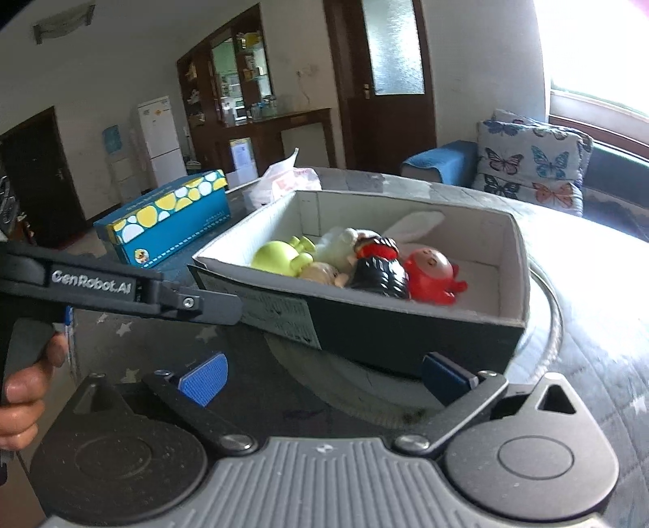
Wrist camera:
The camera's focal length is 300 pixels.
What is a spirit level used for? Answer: It is used to check whether a surface is level or upright.
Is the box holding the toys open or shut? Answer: The box is open at the top.
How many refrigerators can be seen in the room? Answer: There is one refrigerator.
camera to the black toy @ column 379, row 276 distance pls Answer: Around 0.23 metres
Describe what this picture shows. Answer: A gripper faces an open box of small toys on a table, with a tissue box beside it and a living room with a blue sofa, a wooden cabinet and a fridge in the background.
